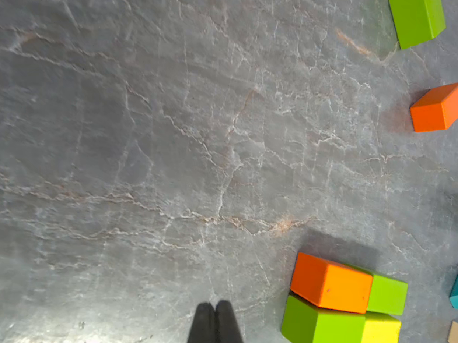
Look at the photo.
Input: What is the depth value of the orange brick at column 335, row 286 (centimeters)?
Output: The orange brick at column 335, row 286 sits about 18.5 centimeters away.
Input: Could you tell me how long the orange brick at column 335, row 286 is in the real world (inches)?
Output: It comes to about 2.6 inches.
